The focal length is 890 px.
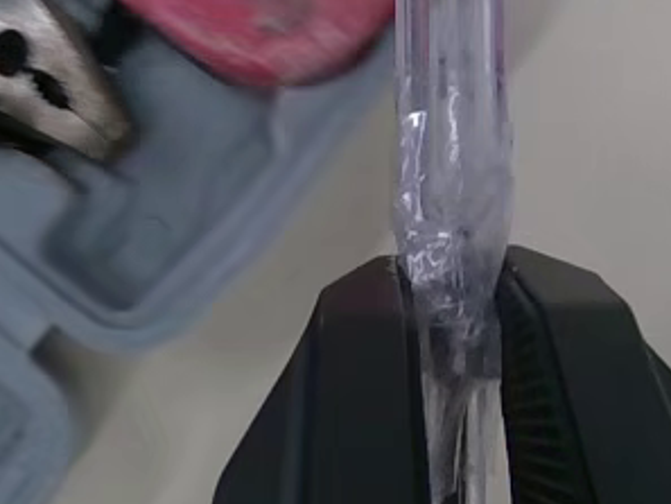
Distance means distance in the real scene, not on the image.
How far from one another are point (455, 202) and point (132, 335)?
0.094 meters

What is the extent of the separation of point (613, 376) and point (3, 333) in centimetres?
13.1

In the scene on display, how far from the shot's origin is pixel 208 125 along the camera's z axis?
17.9cm

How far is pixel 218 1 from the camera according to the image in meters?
0.169

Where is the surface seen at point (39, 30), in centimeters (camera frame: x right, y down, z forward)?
(-5.8, -4.3, 17.4)

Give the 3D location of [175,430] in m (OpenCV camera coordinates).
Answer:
(-0.032, 0.036, 0.184)

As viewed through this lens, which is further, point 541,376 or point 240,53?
point 240,53

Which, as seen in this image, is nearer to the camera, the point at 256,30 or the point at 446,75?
the point at 446,75

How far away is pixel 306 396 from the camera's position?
70 mm

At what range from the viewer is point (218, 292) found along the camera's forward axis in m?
0.167

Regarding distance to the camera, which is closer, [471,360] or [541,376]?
[541,376]

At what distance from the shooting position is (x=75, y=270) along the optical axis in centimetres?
17.6

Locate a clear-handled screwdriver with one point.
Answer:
[448, 82]

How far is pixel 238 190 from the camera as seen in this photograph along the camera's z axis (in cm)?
17.8

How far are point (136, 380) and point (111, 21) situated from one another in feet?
0.240

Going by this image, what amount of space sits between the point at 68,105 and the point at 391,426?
0.126 m

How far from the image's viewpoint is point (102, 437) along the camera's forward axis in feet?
0.606

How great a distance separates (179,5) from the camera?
17.0 cm
